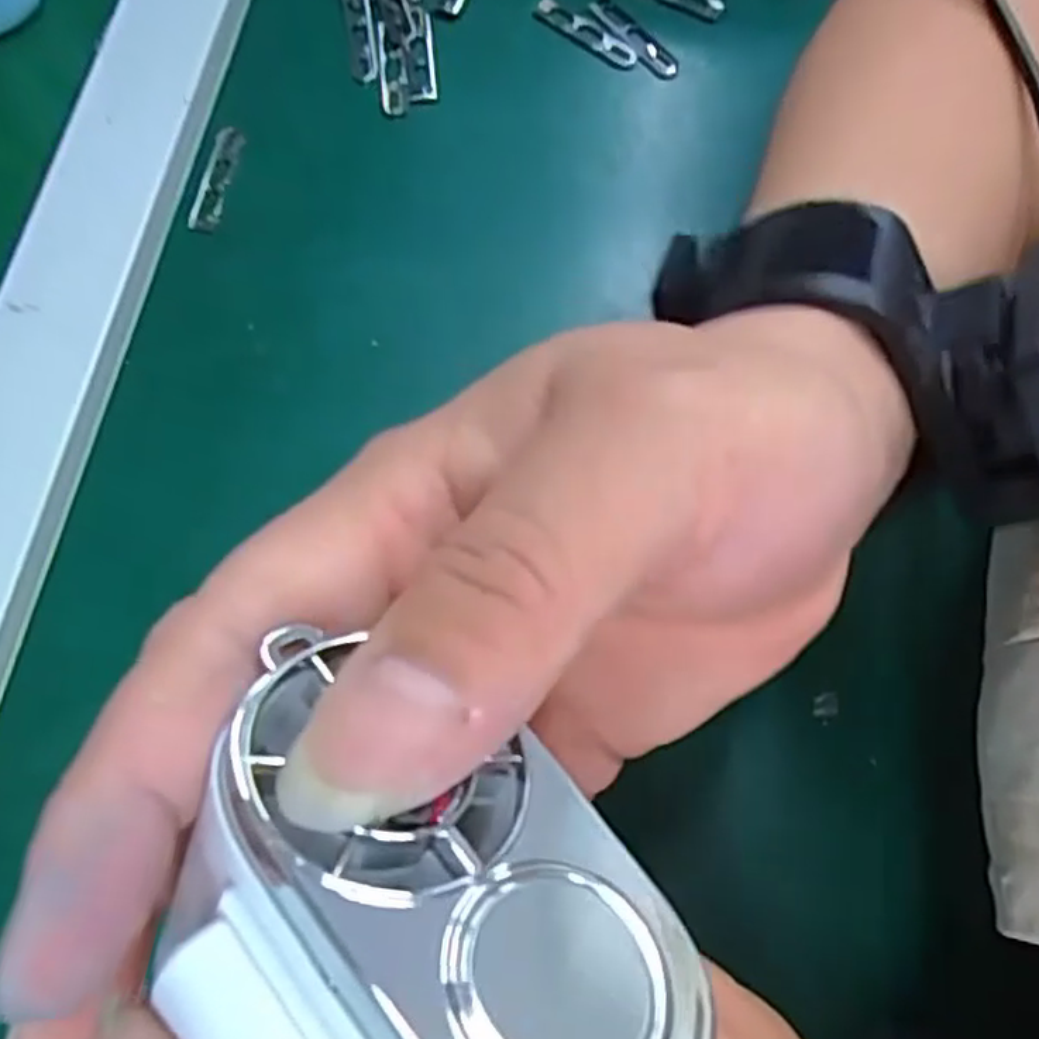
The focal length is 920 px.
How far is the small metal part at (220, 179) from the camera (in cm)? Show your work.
Opposite edges: (234, 127), (199, 233)
Actual size ≈ 3.8 cm
Apparent size = √((234 − 199)² + (233 − 127)²) = 112 px
Depth = focal length × actual size ÷ apparent size = 920 × 3.8 ÷ 112 = 31.2 cm
